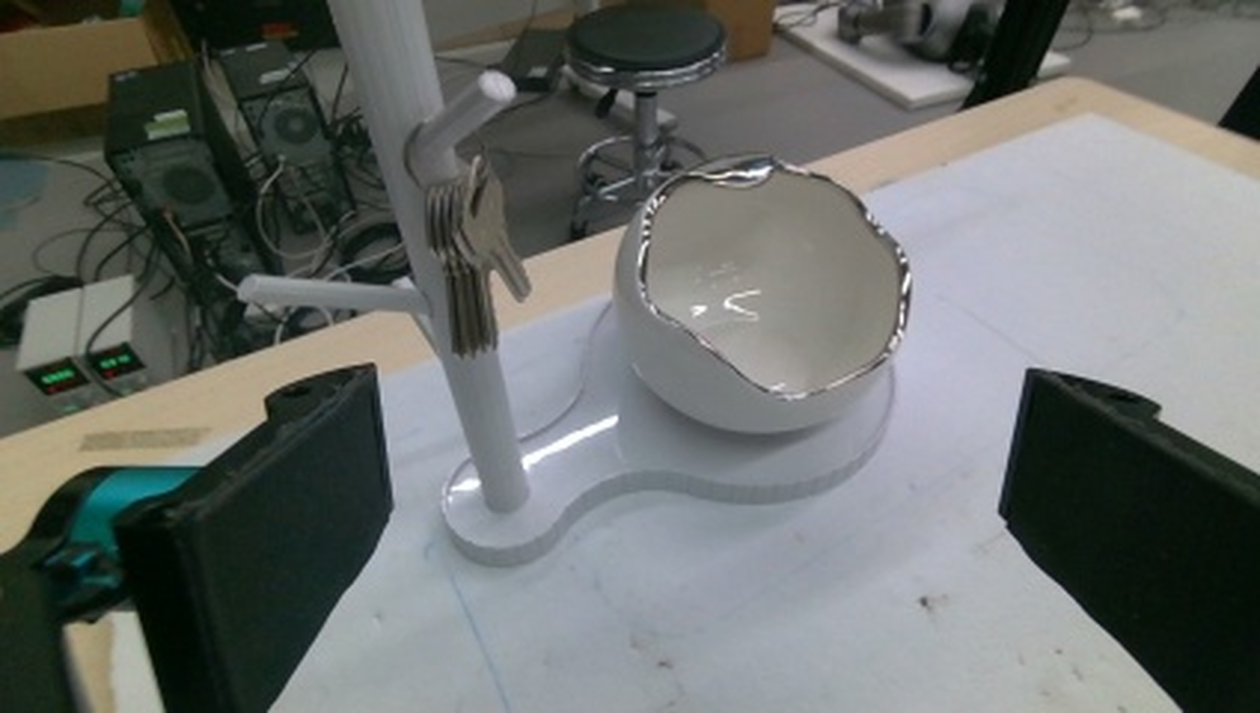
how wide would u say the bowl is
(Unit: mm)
129 millimeters
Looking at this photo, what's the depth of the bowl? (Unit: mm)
347 millimeters
